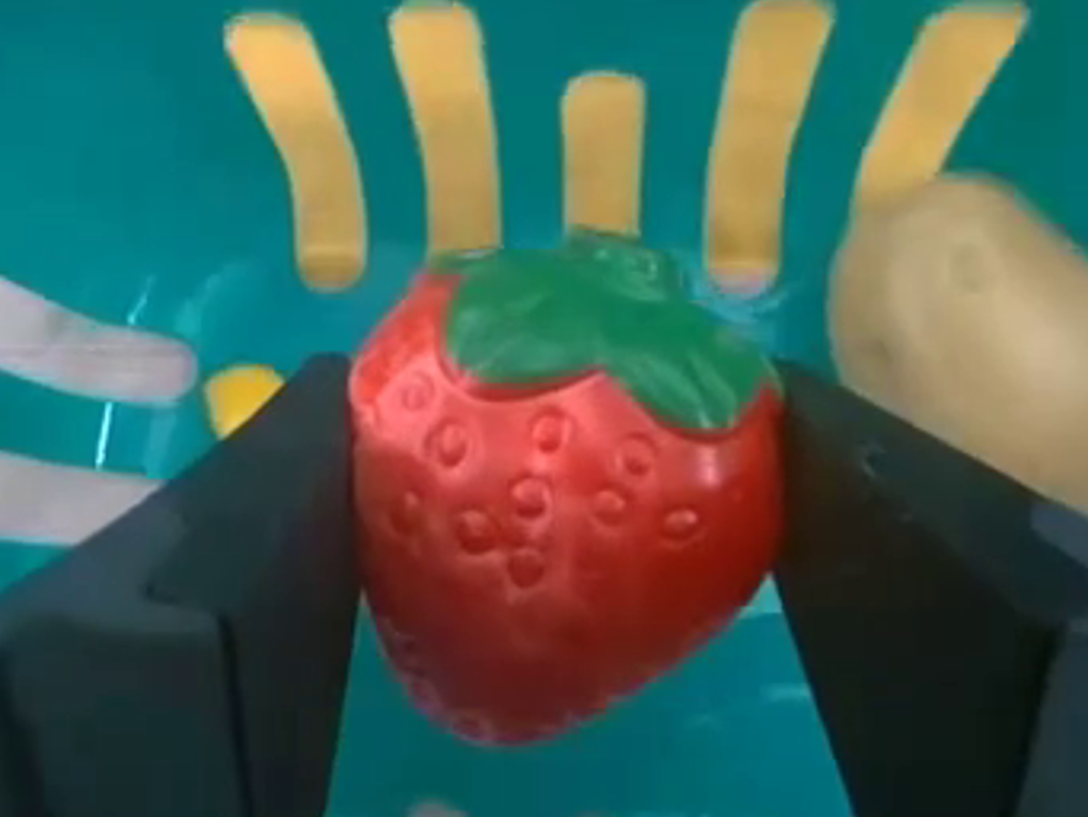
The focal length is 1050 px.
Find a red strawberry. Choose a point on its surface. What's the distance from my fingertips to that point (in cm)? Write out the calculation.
Where the fingertips would meet: at (552, 439), depth ~ 10.9 cm
Red strawberry: at (563, 394), depth ~ 8.7 cm
Ahead = object depth - fingertip depth = 8.7 - 10.9 = -2.2 cm
Right of the fingertips ~ -0.1 cm
Down from the fingertips ~ -0.7 cm
Distance = sqrt(ahead**2 + right**2 + down**2) = sqrt((-2.2)**2 + (-0.1)**2 + (-0.7)**2) = 2.3 cm
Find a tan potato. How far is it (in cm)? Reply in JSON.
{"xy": [997, 336], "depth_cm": 15.8}
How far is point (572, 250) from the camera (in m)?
0.103
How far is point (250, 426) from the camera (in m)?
0.088
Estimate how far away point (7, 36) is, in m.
0.151
